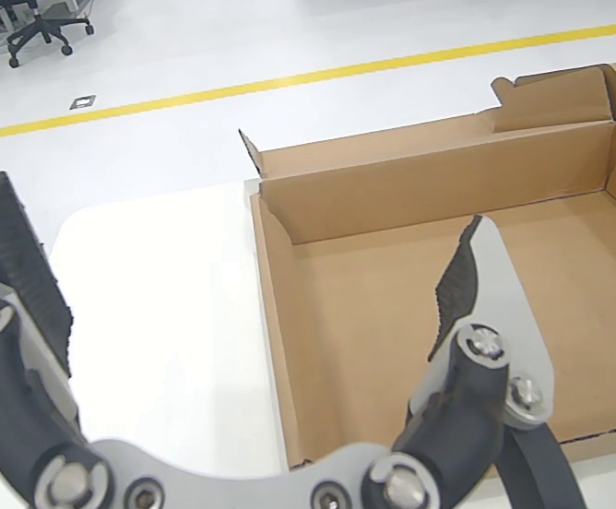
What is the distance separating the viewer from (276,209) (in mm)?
387

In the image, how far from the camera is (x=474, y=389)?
8.1cm

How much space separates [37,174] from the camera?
1669 mm

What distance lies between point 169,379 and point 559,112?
17.49 inches

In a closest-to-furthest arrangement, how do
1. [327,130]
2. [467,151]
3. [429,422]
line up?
[429,422], [467,151], [327,130]

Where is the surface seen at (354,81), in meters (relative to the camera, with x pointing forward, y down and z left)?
(1.949, -0.772, -0.215)

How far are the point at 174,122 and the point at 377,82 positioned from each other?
35.93 inches

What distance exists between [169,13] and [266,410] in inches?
123.22

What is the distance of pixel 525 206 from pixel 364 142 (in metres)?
0.25

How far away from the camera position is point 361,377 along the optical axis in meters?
0.32

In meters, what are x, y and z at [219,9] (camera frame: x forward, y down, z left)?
(2.665, -1.604, 0.565)

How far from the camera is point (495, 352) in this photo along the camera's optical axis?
8.5 cm

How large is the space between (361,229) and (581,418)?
0.660ft

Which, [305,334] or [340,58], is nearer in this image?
[305,334]

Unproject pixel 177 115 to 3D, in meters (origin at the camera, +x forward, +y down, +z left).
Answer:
(1.868, -0.619, 0.578)

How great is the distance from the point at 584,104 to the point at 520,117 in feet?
0.33

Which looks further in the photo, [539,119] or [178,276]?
[539,119]

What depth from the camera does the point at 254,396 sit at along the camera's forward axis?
12.92 inches

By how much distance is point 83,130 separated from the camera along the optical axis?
1858mm

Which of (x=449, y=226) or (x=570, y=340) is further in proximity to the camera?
(x=449, y=226)

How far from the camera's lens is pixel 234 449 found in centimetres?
30.5

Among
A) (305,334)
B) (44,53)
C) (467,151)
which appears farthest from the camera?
(44,53)

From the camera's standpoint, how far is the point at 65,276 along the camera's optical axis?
40.4 centimetres
